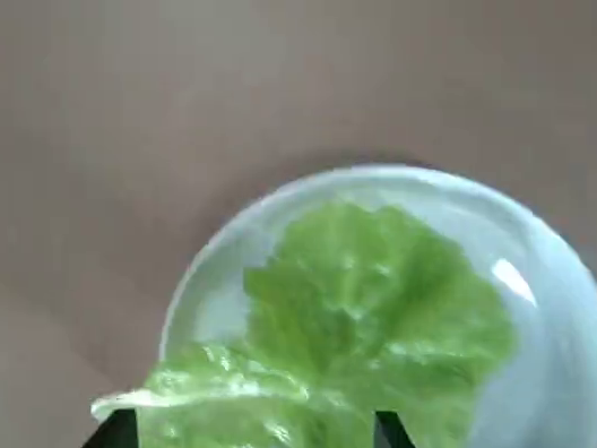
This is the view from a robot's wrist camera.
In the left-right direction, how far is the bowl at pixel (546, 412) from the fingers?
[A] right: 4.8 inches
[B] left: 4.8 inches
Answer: [A]
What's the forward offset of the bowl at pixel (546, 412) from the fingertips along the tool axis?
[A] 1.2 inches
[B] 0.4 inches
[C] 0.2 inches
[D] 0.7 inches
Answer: [A]
